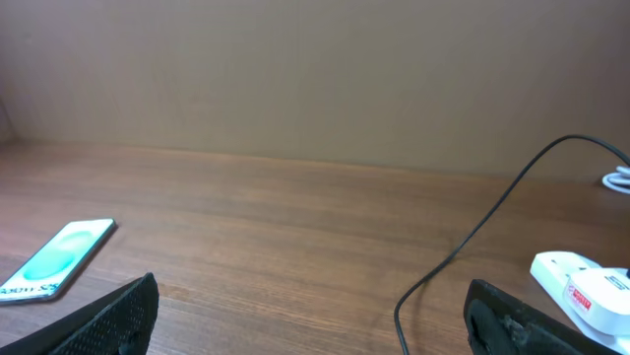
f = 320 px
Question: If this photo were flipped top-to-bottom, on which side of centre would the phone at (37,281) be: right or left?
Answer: left

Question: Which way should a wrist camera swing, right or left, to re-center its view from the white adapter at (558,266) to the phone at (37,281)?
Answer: left

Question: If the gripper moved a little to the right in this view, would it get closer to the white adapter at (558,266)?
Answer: yes

